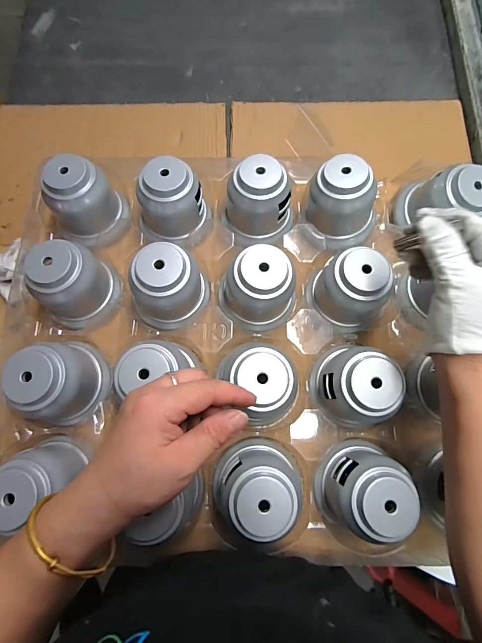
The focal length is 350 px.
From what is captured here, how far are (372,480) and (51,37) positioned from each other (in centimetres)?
91.4

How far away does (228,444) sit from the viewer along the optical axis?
0.376 meters

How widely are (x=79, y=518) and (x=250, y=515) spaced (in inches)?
5.52

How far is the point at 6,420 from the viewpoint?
374 mm

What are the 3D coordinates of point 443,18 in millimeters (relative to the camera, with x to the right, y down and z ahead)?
(407, -609, 706)

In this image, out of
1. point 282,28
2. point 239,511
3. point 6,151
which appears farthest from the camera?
point 282,28

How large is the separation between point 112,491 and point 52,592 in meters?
0.081

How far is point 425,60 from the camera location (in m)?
0.674

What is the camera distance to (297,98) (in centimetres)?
64.6

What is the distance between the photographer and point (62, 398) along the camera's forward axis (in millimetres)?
331

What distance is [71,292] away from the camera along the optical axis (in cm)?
36.9

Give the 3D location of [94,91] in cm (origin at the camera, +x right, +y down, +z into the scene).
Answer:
(-26.7, -42.1, 64.2)

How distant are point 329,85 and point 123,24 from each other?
1.360 feet

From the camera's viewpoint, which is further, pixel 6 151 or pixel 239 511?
pixel 6 151

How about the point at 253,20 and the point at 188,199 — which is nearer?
the point at 188,199

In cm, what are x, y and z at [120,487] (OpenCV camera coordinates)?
(-7.1, 9.8, 20.7)

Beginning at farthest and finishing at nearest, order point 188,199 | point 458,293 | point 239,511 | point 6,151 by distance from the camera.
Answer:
point 6,151, point 188,199, point 239,511, point 458,293

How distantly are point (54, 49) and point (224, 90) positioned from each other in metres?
0.336

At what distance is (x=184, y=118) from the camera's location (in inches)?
24.50

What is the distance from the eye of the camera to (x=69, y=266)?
0.352 metres

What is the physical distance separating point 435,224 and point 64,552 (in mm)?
324

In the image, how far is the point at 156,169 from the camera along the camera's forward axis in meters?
0.379

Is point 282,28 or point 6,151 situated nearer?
point 6,151
